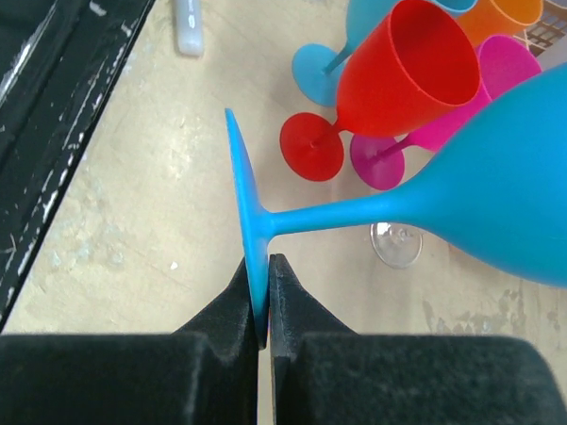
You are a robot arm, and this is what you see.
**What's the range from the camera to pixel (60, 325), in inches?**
approx. 11.2in

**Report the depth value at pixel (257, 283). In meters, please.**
approx. 0.097m

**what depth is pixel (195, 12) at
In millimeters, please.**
approx. 381mm

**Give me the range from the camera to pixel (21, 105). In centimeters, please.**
approx. 30.3cm

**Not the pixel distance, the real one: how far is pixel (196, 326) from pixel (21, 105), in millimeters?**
approx. 305mm

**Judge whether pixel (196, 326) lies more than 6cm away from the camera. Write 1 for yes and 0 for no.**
1

